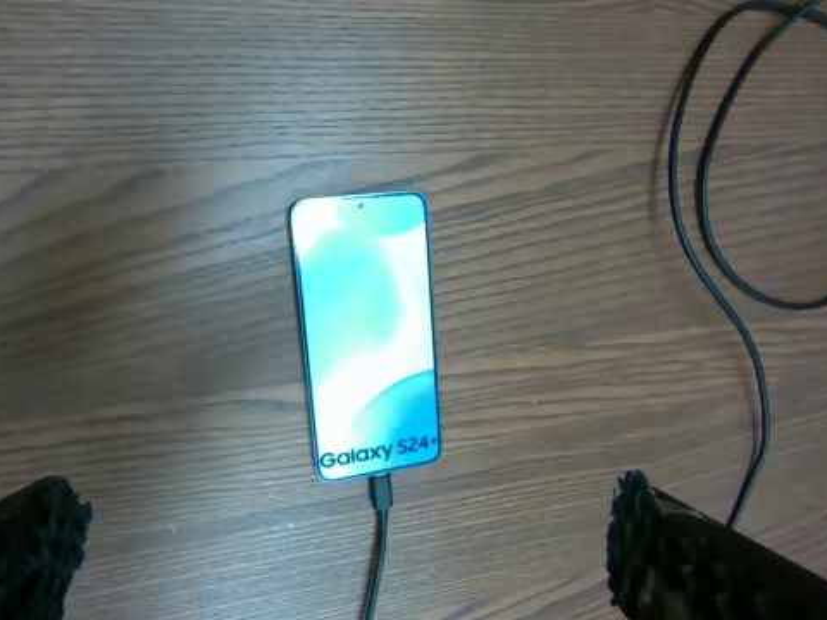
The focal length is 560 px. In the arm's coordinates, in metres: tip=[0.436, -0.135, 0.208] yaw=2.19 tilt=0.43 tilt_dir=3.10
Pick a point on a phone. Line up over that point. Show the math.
Phone: at (357, 233)
Where the gripper would land: (243, 325)
Error right in the image ≈ 0.060 m
Error up in the image ≈ 0.049 m
Image right, in the arm's axes = (cos(yaw), sin(yaw)) = (cos(2.19), sin(2.19)) = (-0.580, 0.814)
Image up, in the arm's axes = (-sin(yaw), cos(yaw)) = (-0.814, -0.580)
Move = error right * image right + error up * image up = 0.060 * (-0.580, 0.814) + 0.049 * (-0.814, -0.580) = (-0.075, 0.020) m
Goal = tip + move = (0.436, -0.135) + (-0.075, 0.020) = (0.361, -0.115) m
Distance to move = sqrt((-0.075)^2 + 0.020^2) = 0.078 m
Lined up to begin with (within 0.02 m)? 0.078 >= 0.02, so no
